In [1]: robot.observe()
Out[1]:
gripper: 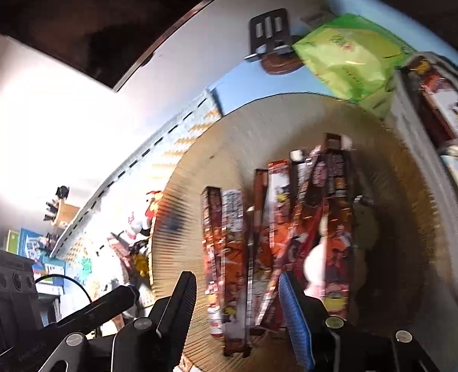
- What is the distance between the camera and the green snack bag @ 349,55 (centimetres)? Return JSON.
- {"result_cm": 19.2}
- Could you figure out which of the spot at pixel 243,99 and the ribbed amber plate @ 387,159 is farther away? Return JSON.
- {"result": "spot at pixel 243,99"}
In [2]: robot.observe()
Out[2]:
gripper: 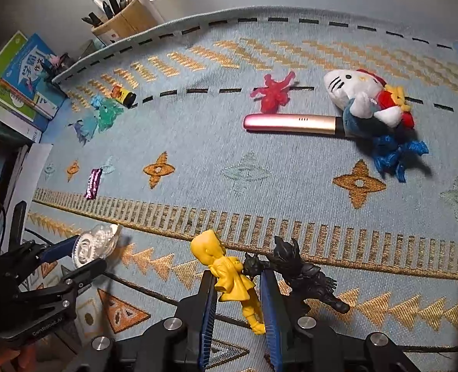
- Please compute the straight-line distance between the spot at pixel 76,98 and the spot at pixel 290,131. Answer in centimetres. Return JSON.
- {"result_cm": 46.4}
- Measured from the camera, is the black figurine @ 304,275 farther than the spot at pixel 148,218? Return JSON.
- {"result": false}
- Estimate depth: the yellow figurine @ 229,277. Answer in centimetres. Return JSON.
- {"result_cm": 10.8}
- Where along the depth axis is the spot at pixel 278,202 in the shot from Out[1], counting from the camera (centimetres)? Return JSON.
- {"result_cm": 22.1}
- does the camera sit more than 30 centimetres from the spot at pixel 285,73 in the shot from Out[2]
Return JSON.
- {"result": false}
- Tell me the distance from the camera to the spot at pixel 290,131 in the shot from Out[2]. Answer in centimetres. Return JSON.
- {"result_cm": 21.1}
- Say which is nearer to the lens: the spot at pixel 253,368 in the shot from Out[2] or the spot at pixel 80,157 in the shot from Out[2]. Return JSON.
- {"result": "spot at pixel 253,368 in the shot from Out[2]"}
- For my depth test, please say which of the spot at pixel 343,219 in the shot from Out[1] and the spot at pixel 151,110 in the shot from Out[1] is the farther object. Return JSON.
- {"result": "spot at pixel 151,110 in the shot from Out[1]"}
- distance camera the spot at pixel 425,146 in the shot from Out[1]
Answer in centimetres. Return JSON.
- {"result_cm": 11.2}
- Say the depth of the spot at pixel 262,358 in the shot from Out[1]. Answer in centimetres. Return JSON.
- {"result_cm": 16.5}
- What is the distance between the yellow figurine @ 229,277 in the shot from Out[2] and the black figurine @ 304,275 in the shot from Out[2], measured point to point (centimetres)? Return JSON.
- {"result_cm": 3.9}
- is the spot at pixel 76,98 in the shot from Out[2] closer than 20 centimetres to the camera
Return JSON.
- {"result": false}
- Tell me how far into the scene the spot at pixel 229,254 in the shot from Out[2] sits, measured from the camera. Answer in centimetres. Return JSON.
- {"result_cm": 19.2}
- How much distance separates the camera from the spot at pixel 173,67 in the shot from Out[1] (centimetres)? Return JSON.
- {"result_cm": 37.9}
